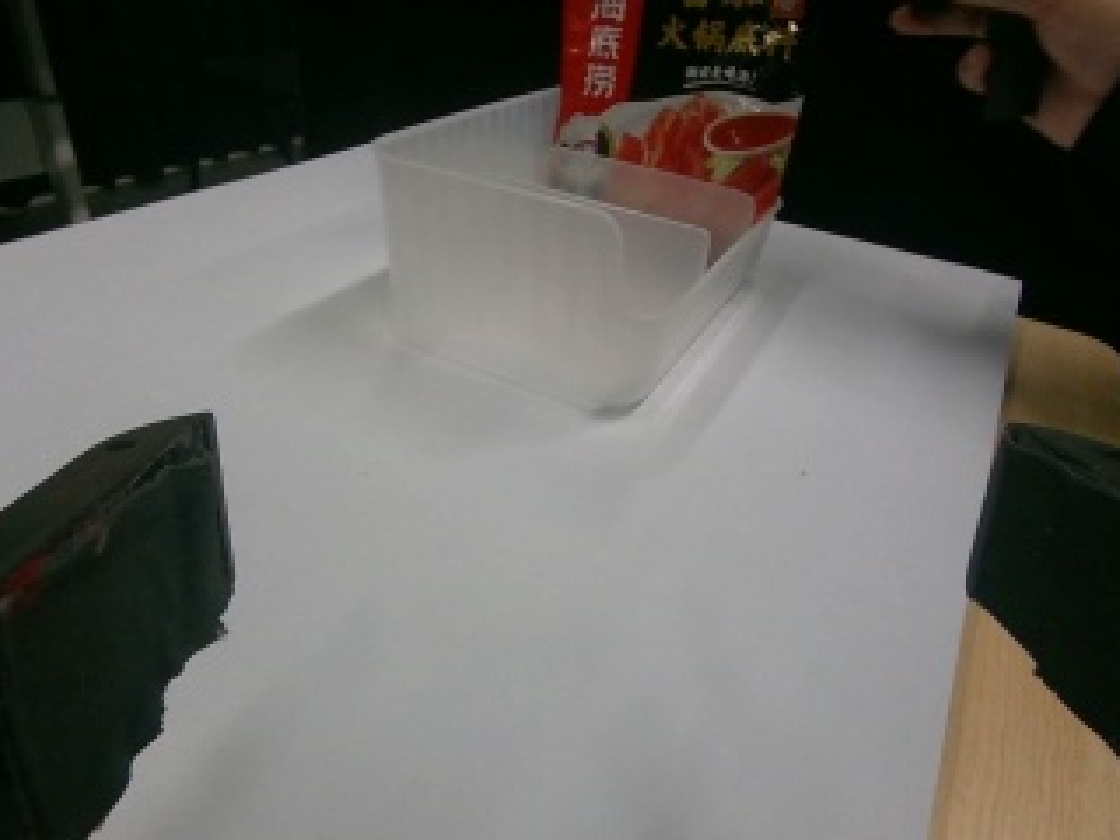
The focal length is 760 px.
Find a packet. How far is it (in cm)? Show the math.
Pixel: (680, 96)
Edge pixels: (563, 102), (800, 111)
Size in pixels = √((800 − 563)² + (111 − 102)²) = 237 px
True size ≈ 13.6 cm
Depth = focal length × true size / size in pixels = 760 × 13.6 / 237 = 43.6 cm
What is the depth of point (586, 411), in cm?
33.6
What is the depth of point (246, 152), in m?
2.611
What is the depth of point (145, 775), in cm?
18.7
